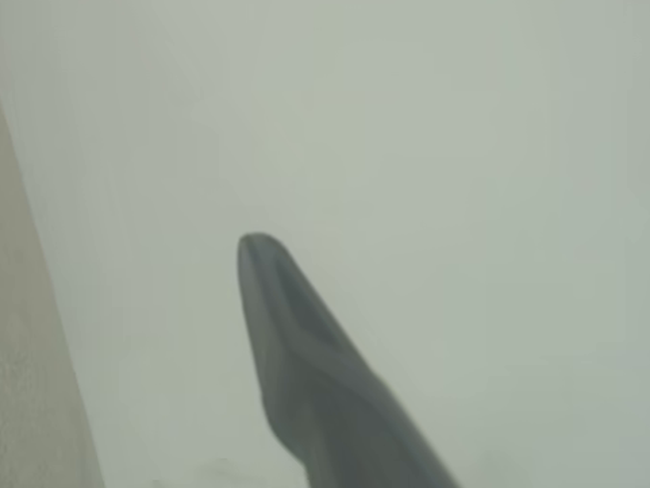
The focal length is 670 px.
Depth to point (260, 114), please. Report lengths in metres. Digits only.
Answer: 0.660
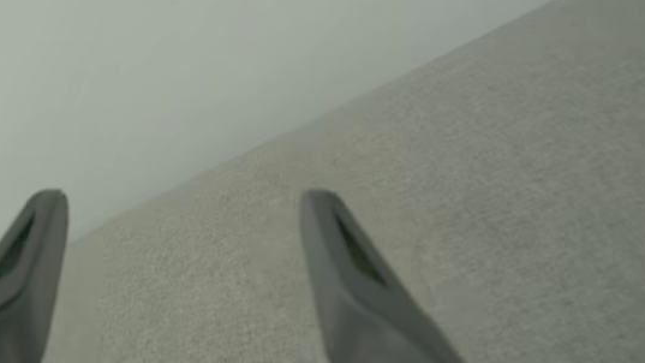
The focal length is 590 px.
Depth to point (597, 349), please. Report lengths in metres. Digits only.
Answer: 0.236
